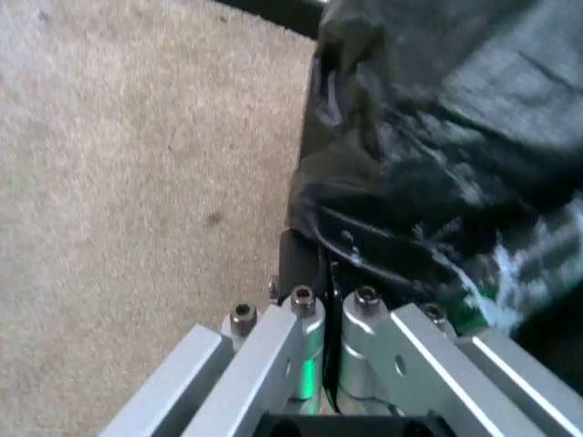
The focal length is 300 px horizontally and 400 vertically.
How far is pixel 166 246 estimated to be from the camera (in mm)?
313

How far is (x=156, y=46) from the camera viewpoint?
40.8 cm

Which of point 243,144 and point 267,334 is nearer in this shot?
point 267,334

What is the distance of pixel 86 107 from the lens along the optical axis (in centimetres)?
34.6

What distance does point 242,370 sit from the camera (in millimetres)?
67

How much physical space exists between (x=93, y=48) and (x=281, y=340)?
437 millimetres

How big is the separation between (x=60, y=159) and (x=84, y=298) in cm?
12.4

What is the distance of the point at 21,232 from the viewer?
0.912 ft

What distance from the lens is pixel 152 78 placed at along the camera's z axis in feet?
1.271

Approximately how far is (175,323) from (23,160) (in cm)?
20.5

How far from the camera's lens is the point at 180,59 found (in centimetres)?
41.1

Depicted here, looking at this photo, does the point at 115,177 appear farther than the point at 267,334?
Yes

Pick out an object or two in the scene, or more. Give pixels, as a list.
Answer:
- garbage bag (437,164)

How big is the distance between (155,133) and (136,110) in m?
0.034

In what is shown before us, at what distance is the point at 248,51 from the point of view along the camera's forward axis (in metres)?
0.455

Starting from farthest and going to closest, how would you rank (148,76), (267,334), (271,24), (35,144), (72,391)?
1. (271,24)
2. (148,76)
3. (35,144)
4. (72,391)
5. (267,334)

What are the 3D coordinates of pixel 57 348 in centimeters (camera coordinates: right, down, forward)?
(-20.1, 8.3, 25.4)

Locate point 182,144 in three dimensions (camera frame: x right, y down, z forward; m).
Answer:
(-0.133, -0.071, 0.367)
